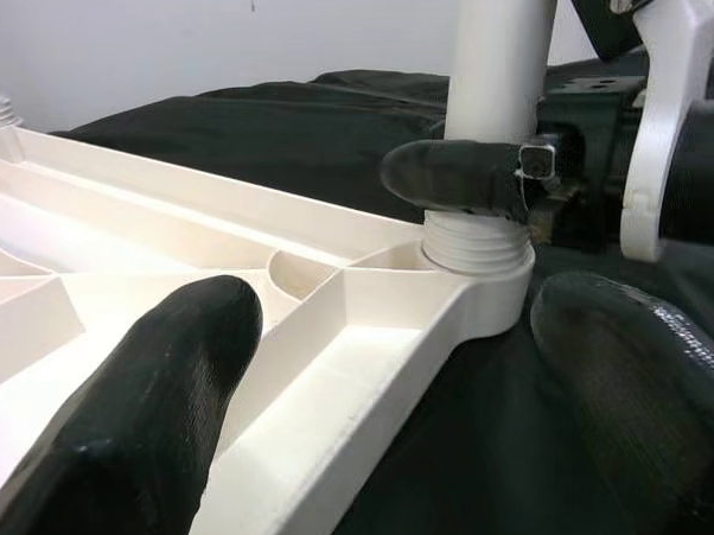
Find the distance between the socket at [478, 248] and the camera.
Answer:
20.7 cm
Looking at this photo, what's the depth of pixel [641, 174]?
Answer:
14.5 cm
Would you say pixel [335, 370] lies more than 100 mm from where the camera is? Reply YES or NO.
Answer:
YES
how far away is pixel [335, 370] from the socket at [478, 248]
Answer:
8.0 cm
